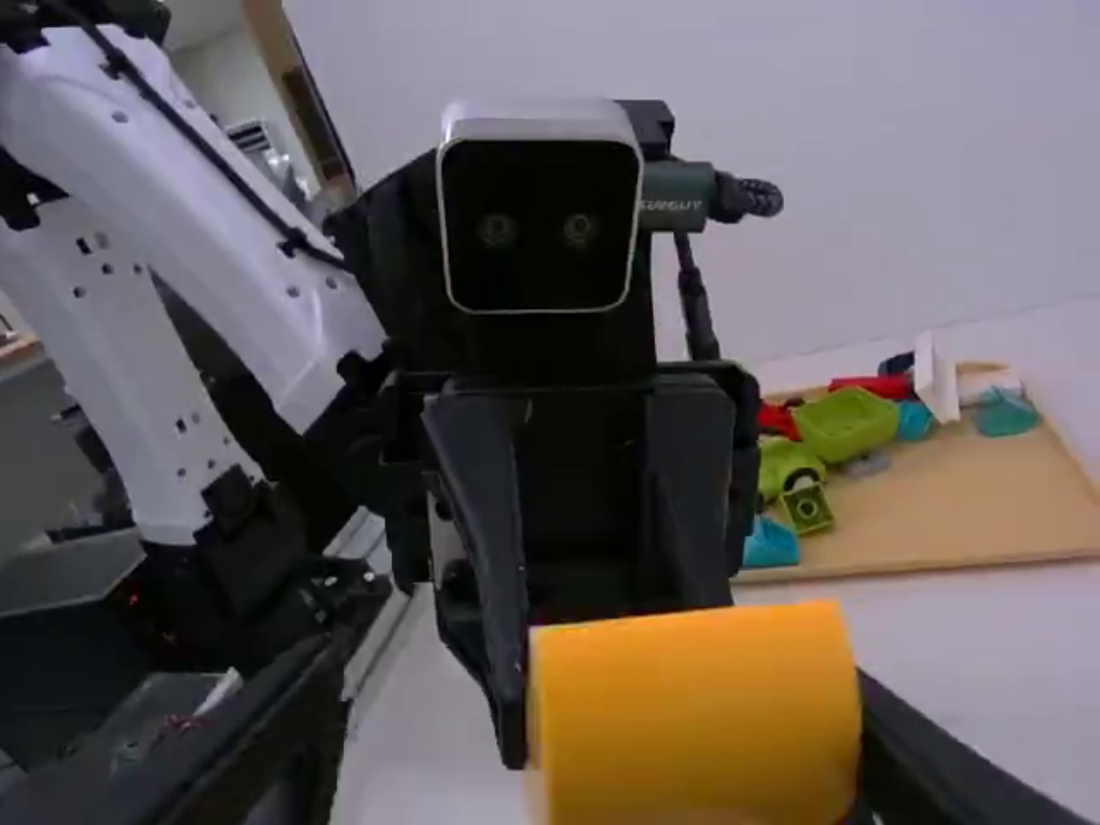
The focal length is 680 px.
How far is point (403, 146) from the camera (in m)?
0.762
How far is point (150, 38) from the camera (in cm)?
29.5
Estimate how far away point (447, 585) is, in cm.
16.9
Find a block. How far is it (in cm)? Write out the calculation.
Location: (696, 714)
Opposite edges: (533, 712), (860, 712)
Apparent span = 860 - 533 = 327 px
Real span ≈ 3.3 cm
Depth = focal length × real span / apparent span = 680 × 3.3 / 327 = 6.9 cm
